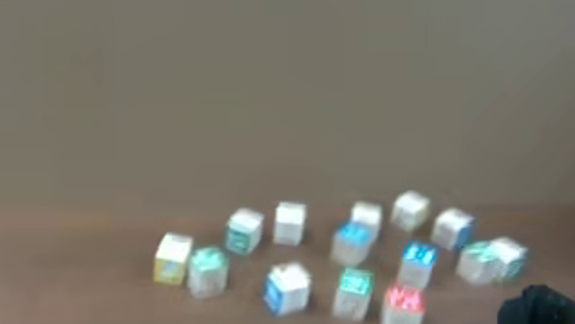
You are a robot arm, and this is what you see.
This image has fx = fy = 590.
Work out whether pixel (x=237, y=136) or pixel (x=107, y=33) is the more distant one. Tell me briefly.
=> Between pixel (x=237, y=136) and pixel (x=107, y=33), the object deeper in the scene is pixel (x=237, y=136).
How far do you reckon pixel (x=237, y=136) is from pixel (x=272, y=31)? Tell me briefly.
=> Straight-line distance, pixel (x=237, y=136) to pixel (x=272, y=31): 129 mm.
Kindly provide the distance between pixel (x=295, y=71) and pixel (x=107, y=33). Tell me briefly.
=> A string stretched from pixel (x=295, y=71) to pixel (x=107, y=33) would measure 212 mm.
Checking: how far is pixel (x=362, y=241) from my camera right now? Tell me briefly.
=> The distance between the lens and pixel (x=362, y=241) is 644 mm.
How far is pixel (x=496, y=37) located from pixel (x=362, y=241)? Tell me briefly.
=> The Euclidean distance from pixel (x=496, y=37) to pixel (x=362, y=241) measures 298 mm.
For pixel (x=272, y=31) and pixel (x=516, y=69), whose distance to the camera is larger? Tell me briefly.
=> Between pixel (x=272, y=31) and pixel (x=516, y=69), the one lying at greater depth is pixel (x=516, y=69).
